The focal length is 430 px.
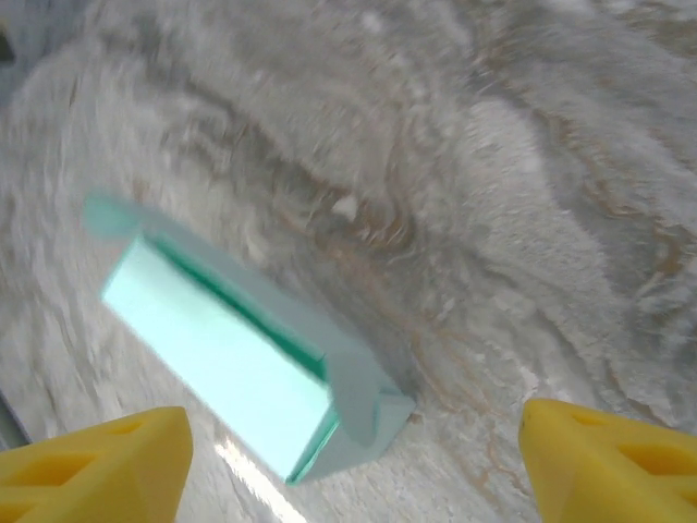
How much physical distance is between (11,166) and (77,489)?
0.584 meters

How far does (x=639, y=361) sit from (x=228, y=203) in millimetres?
304

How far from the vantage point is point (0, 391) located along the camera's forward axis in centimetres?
37.3

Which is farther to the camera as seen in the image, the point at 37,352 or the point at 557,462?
the point at 37,352

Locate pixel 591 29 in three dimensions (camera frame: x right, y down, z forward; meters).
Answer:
(0.169, -0.162, 0.293)

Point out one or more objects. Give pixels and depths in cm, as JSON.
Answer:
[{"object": "box", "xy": [233, 365], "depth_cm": 18.1}]

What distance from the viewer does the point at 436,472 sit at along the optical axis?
23.3 centimetres

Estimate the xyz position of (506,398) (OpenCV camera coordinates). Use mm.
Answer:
(87, 75, 233)

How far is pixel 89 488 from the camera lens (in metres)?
0.061

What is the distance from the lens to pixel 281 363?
0.172m

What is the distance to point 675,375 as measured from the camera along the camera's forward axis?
211 millimetres

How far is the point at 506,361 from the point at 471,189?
0.114 m

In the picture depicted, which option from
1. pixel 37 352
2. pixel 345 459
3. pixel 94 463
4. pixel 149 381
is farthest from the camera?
pixel 37 352

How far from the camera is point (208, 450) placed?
284mm

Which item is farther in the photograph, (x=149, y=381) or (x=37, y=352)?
(x=37, y=352)

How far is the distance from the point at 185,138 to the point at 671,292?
396 millimetres

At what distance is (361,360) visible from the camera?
0.478 ft

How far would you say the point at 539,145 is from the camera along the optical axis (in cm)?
27.7
